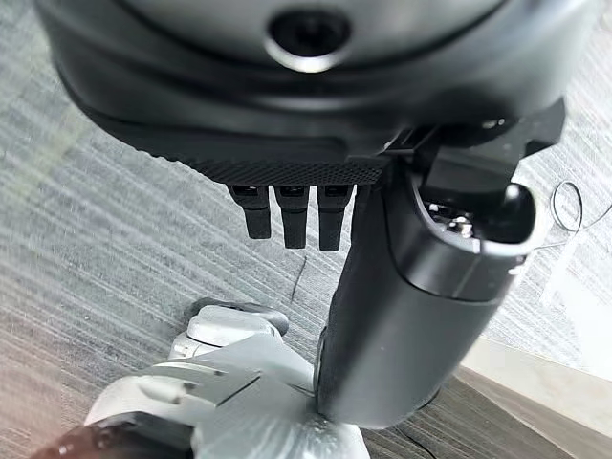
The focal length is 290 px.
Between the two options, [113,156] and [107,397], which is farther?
[113,156]

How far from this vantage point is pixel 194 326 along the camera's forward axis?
0.499 m

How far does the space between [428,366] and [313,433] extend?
58mm

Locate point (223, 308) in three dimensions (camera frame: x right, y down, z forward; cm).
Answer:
(-17.7, 12.5, 53.3)

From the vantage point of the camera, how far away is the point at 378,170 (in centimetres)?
7.2

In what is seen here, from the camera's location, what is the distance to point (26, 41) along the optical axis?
48.8 centimetres

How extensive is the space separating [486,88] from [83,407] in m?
0.752

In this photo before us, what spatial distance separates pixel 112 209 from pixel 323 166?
1.970ft

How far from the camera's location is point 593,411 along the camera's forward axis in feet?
0.929

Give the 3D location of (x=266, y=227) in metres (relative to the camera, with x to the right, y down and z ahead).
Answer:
(-0.032, -0.008, 0.173)

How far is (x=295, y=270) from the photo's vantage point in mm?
624

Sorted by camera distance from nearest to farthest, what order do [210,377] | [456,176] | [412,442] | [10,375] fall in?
1. [456,176]
2. [210,377]
3. [10,375]
4. [412,442]

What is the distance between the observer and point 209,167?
0.079 m

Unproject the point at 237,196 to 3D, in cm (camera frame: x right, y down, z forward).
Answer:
(-3.7, -2.0, 13.0)

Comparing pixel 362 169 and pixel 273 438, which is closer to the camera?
pixel 362 169

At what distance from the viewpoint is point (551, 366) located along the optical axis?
1.123 ft

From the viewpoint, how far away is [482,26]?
39mm

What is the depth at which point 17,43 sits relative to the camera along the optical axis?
48.4 cm

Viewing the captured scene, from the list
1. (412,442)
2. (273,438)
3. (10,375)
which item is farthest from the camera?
(412,442)

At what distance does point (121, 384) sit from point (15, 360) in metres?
0.613

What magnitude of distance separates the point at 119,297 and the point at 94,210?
166mm

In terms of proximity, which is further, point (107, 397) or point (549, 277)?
point (549, 277)

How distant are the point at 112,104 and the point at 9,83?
70.8 centimetres
